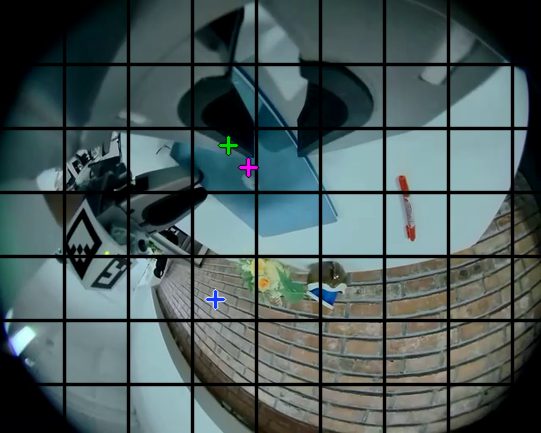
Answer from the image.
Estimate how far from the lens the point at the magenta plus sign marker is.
Approximately 5.3 inches
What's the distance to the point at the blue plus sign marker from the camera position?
Approximately 29.3 inches
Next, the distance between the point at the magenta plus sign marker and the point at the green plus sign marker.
Approximately 2.6 inches
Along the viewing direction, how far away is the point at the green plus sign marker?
Approximately 2.7 inches
